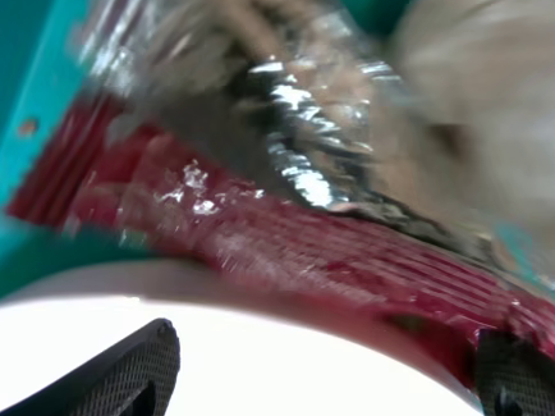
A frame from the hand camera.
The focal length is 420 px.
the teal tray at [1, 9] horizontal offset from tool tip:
5.3 centimeters left
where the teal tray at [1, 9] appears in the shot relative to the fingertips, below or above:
above
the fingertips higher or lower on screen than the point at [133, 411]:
higher
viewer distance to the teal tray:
6.8 centimeters
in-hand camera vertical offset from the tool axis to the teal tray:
7.0 centimeters up
